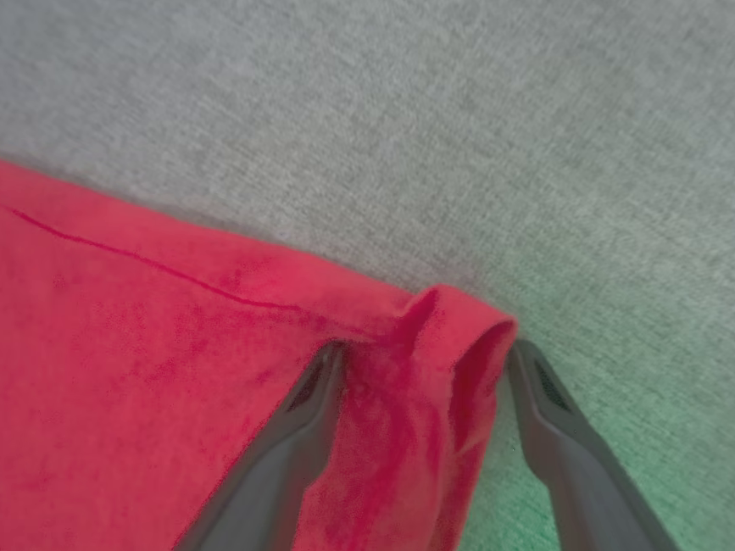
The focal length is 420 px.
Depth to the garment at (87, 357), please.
Estimated at 10.8 cm.
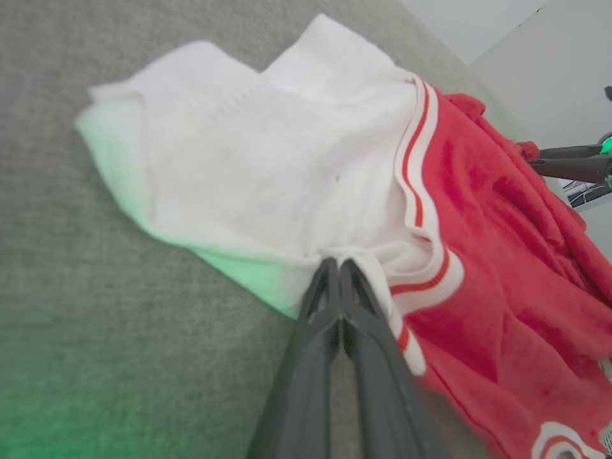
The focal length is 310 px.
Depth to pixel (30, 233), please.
Estimated at 6.8 cm.
